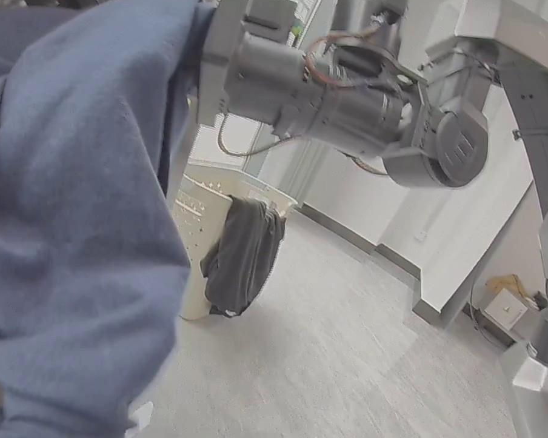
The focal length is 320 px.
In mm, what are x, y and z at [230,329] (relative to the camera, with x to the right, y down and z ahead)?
(-117, 300, 826)

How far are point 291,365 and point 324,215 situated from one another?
1.865 m

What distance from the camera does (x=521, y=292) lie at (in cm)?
216.6

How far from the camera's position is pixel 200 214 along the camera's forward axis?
2.225ft

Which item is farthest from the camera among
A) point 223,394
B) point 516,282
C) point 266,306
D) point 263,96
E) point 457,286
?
point 516,282

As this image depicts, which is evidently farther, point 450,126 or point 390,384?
point 390,384

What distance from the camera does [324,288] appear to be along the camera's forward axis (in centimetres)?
143.3

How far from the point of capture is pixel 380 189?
2391 millimetres

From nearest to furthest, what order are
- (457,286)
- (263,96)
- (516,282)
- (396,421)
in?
(263,96) < (396,421) < (457,286) < (516,282)

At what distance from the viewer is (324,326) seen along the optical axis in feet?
3.582

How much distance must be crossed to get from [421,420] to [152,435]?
82.8 centimetres

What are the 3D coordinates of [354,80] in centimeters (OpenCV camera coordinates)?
(5.6, -9.7, 22.0)

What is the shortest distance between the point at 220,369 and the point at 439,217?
93.49 inches

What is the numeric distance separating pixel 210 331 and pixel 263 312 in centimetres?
25.7

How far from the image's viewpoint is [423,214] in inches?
99.84

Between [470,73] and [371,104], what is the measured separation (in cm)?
9.9

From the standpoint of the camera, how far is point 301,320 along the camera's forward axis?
3.449 ft

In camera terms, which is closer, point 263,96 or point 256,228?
point 263,96

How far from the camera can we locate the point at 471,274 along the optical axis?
66.99 inches

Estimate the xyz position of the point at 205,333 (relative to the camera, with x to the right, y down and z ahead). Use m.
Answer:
(-0.175, 0.290, 0.759)

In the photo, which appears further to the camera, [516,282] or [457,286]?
[516,282]

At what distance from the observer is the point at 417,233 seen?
8.443 ft

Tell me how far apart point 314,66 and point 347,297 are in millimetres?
1370
